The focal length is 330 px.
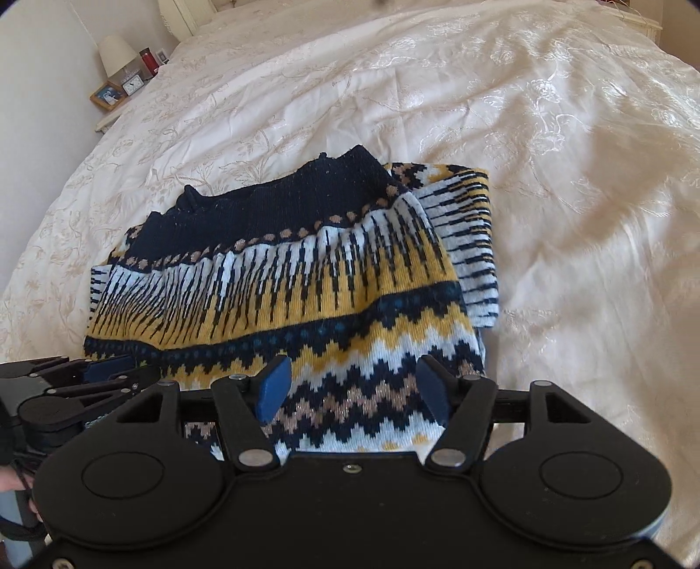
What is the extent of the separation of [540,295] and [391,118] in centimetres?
24.9

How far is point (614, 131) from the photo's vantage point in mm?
255

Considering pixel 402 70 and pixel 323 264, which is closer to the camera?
pixel 323 264

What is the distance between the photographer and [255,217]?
30.9 centimetres

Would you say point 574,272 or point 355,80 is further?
point 355,80

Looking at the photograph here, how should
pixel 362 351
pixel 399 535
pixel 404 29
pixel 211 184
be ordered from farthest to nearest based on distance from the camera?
pixel 404 29, pixel 211 184, pixel 362 351, pixel 399 535

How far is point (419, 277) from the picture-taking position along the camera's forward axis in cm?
21.5

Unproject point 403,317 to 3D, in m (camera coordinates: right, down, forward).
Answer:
(0.031, 0.019, 0.206)

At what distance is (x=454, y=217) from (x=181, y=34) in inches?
71.39

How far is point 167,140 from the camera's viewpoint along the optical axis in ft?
1.689

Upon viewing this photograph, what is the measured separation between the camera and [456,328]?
0.193 m

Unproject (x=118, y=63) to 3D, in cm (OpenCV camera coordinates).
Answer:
(-128.6, -122.4, 110.1)

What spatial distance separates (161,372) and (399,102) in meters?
0.386

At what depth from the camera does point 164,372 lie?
9.48 inches

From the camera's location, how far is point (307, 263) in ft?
0.830

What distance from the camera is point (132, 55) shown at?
1125 millimetres

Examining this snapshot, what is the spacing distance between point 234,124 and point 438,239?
39.7cm

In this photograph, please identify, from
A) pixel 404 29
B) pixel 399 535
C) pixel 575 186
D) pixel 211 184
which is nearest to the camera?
pixel 399 535

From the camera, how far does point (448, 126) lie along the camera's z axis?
1.017 feet

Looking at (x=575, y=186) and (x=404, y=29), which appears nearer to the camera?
(x=575, y=186)

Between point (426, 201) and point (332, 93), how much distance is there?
254 mm

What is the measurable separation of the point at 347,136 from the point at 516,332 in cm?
27.2

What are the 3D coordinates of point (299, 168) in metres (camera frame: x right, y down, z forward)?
(-0.057, -0.125, 0.325)
